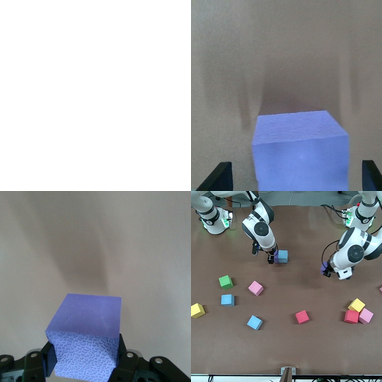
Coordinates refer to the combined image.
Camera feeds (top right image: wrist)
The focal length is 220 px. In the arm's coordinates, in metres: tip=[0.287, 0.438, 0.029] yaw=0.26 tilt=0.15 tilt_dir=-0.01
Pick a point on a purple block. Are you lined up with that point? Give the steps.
Purple block: at (299, 166)
Going straight down, the gripper lands at: (297, 164)
Gap right in the image ≈ -0.002 m
Gap up in the image ≈ 0.017 m
Image right, in the arm's axes = (cos(yaw), sin(yaw)) = (cos(0.26), sin(0.26)) = (0.966, 0.257)
Image up, in the arm's axes = (-sin(yaw), cos(yaw)) = (-0.257, 0.966)
Move = gap right × image right + gap up × image up = -0.002 × (0.966, 0.257) + 0.017 × (-0.257, 0.966) = (-0.006, 0.016) m
Goal = tip + move = (0.287, 0.438) + (-0.006, 0.016) = (0.281, 0.454) m
Distance to move = √((-0.006)² + 0.016²) = 0.017 m
Lined up (within 0.02 m)? 0.017 < 0.02, so yes
